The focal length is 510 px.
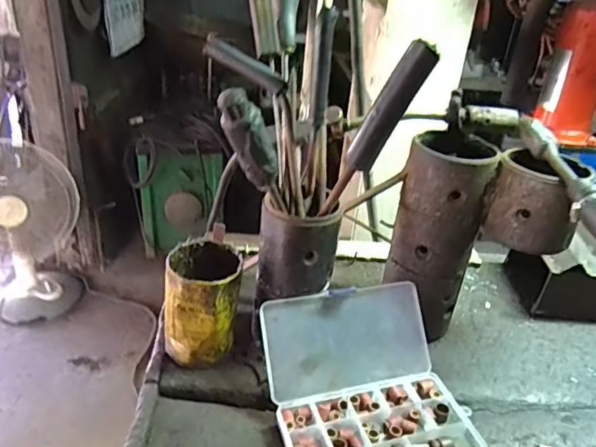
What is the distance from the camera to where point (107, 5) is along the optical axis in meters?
2.083

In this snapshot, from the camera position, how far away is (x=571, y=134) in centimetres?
94.2

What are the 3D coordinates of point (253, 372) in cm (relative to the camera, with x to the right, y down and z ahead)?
(-4.7, 15.9, 54.2)

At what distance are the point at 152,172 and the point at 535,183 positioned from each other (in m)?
1.768

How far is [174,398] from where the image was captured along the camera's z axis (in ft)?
1.662

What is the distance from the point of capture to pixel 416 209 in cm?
53.4

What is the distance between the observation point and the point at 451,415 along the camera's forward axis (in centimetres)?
49.7

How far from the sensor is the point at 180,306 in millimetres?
503

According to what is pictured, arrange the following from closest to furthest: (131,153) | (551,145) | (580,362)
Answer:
1. (551,145)
2. (580,362)
3. (131,153)

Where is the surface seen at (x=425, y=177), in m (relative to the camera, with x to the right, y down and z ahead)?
(0.130, -0.046, 0.517)

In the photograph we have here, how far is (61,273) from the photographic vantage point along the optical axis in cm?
213.3

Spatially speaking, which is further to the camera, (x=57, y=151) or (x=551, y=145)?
(x=57, y=151)

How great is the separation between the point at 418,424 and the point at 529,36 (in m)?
0.736

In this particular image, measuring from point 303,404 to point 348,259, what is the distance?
0.897 feet

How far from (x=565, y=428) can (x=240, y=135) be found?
439 mm

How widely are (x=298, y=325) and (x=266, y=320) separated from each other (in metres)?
0.035

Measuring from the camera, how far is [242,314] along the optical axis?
0.582 meters

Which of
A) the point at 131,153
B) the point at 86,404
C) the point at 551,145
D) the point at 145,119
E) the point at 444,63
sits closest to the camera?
the point at 551,145

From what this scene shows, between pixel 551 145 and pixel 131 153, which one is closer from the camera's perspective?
pixel 551 145

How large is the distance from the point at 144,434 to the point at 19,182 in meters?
1.969

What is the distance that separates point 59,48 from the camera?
1.743 metres

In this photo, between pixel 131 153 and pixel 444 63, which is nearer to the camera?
pixel 444 63

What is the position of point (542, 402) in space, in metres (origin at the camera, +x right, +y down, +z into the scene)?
(0.262, 0.192, 0.544)
